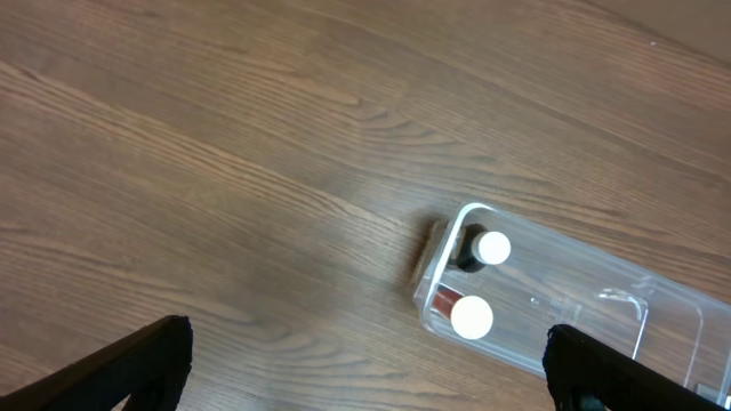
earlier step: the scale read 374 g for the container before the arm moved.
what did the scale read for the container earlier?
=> it read 374 g.
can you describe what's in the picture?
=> a clear plastic container holding two small white-capped bottles sits on a brown wood-grain surface, with two dark gripper fingers at the bottom edge.
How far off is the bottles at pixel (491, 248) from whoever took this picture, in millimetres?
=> ~333 millimeters
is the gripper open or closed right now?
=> it's open
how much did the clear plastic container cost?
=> i can't tell what it cost from a photo.
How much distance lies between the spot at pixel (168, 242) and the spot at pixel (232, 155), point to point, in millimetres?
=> ~120 millimeters
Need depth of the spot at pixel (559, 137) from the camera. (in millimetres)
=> ~477 millimeters
